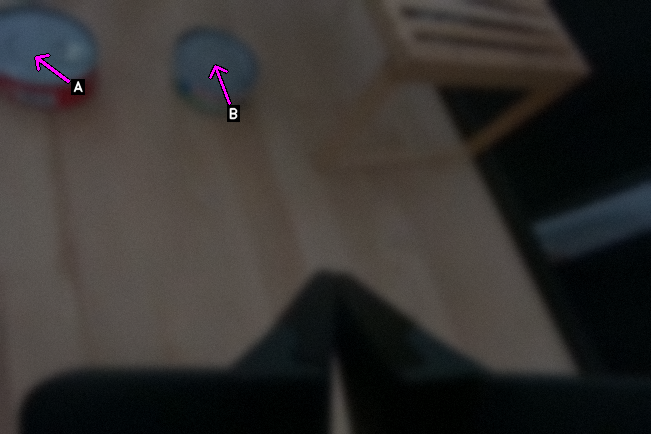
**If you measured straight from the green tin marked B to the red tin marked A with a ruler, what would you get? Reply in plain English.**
Roughly 15.0cm in a straight line.

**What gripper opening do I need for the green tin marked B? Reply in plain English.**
Around 8.5cm across.

